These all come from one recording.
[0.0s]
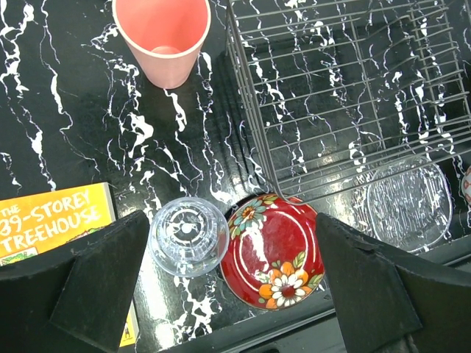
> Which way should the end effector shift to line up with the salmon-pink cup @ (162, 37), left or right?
left
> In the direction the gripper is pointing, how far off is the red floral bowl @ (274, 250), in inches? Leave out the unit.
4
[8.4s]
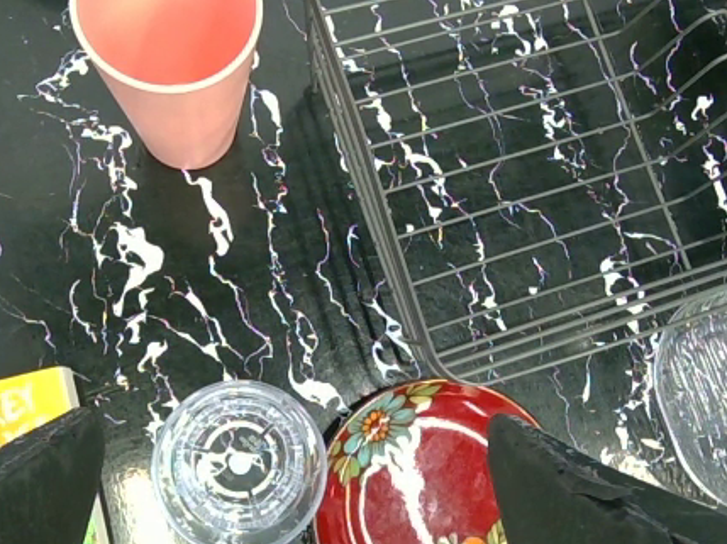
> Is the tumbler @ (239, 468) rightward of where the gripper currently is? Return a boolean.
False
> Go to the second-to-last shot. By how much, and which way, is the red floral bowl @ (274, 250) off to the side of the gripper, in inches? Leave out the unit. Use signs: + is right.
+2
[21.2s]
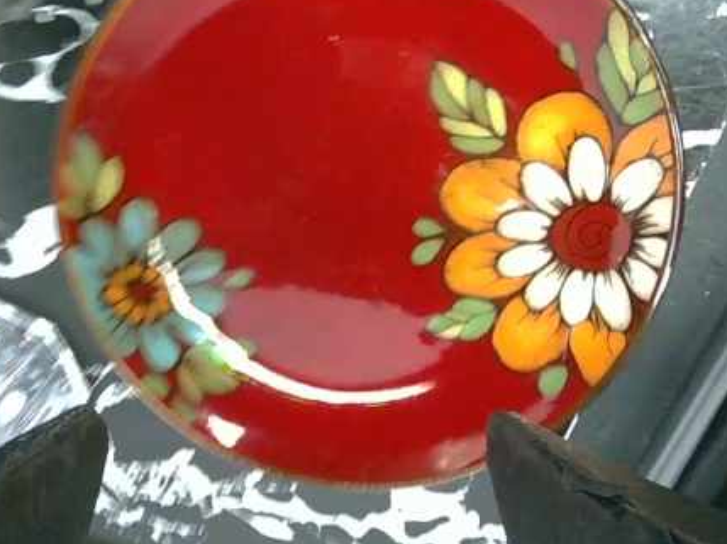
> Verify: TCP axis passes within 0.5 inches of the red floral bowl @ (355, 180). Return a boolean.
False
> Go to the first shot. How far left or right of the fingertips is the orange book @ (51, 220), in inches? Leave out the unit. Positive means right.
-8
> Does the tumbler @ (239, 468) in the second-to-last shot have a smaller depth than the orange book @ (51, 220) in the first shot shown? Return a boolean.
False
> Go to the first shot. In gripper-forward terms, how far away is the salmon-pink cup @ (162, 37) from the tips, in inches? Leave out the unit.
11
